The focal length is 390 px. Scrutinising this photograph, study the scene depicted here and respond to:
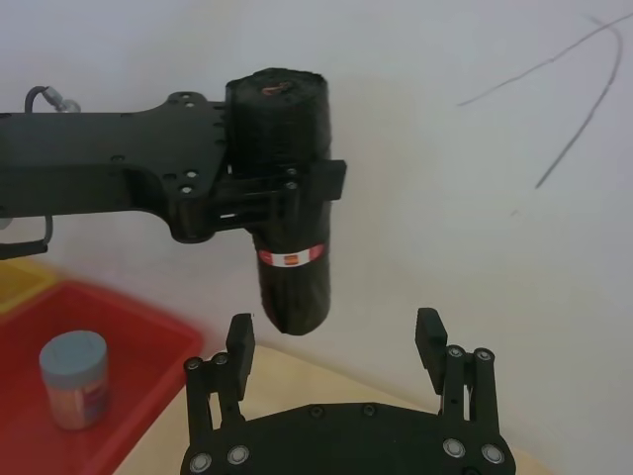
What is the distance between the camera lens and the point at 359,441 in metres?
0.100

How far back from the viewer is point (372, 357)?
14.73 inches

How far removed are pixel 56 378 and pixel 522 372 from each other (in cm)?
39.3

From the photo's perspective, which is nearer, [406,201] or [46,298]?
[406,201]

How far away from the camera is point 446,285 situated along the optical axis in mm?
322

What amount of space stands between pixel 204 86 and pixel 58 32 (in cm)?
13.9

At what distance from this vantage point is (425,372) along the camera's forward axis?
0.364 metres

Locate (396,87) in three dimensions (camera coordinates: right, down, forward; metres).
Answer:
(0.052, -0.101, 0.261)

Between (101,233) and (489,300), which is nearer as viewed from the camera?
(489,300)

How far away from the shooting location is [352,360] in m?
0.383

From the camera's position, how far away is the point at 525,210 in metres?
0.279

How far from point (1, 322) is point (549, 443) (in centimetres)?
52.0

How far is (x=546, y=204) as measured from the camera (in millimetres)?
272

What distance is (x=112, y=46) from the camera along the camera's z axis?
313 millimetres

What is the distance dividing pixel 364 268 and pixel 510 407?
0.620 feet

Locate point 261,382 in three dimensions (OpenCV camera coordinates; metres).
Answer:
(-0.056, 0.142, 0.381)

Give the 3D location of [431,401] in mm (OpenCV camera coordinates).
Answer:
(111, 160, 379)

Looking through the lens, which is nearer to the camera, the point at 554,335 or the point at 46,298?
the point at 554,335

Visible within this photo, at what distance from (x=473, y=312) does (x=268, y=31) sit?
272mm

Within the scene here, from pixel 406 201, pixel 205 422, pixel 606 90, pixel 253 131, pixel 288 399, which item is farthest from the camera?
pixel 288 399

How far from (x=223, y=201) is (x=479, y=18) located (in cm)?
19.4

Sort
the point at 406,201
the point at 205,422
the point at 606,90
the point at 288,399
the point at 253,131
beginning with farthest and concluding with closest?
1. the point at 288,399
2. the point at 406,201
3. the point at 606,90
4. the point at 253,131
5. the point at 205,422

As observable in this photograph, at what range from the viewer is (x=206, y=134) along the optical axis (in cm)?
17.4
